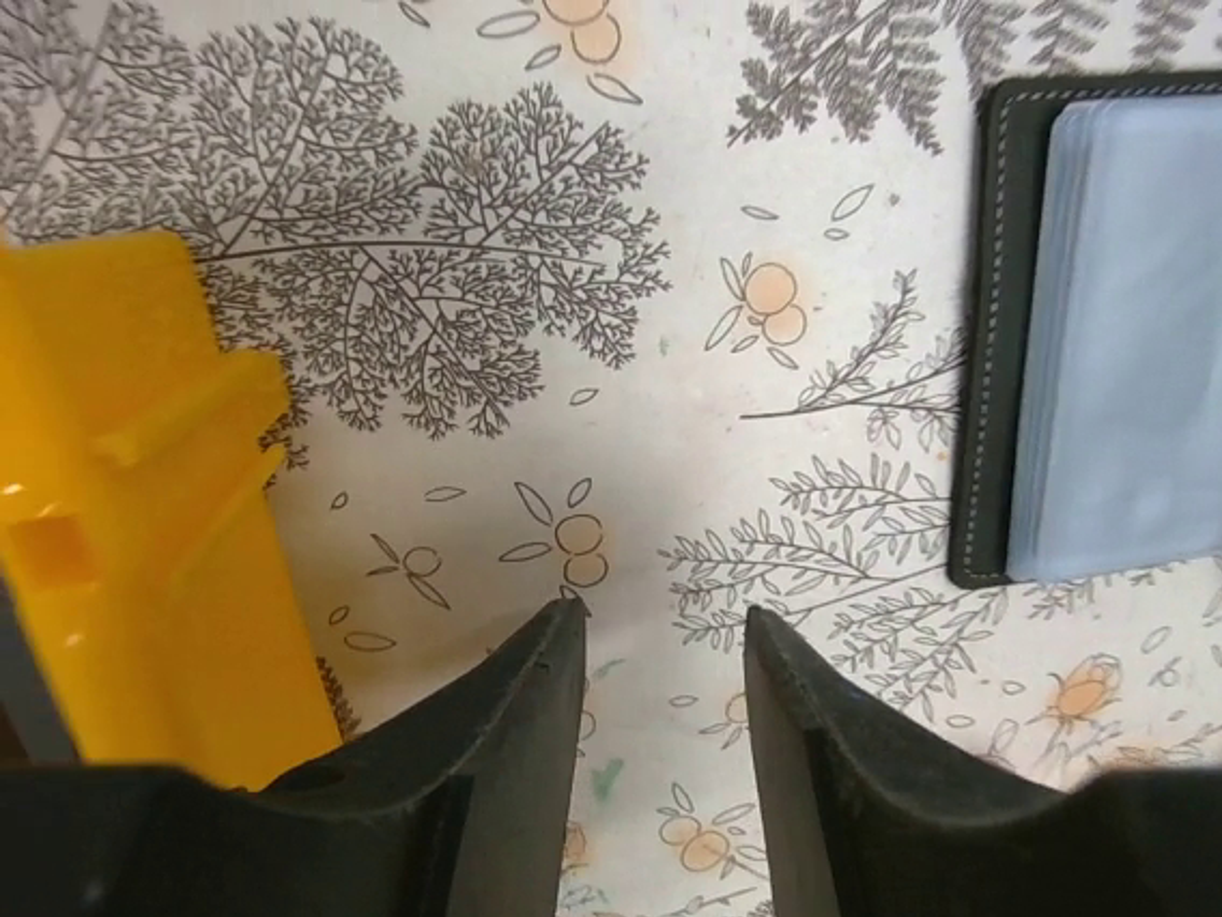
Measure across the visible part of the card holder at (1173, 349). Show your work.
Actual span ≈ 10.1 cm
Edge pixels: (1162, 76), (1162, 562)
Apparent span = 562 − 76 = 486 px
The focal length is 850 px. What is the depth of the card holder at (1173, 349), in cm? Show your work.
Distance from the camera = focal length × actual span ÷ apparent span = 850 × 10.1 ÷ 486 = 17.7 cm
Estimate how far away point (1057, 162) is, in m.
0.15
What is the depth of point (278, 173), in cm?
13.9
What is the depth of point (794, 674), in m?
0.11
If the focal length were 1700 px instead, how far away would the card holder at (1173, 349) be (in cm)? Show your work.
Distance from the camera = focal length × actual span ÷ apparent span = 1700 × 10.1 ÷ 486 = 35.3 cm
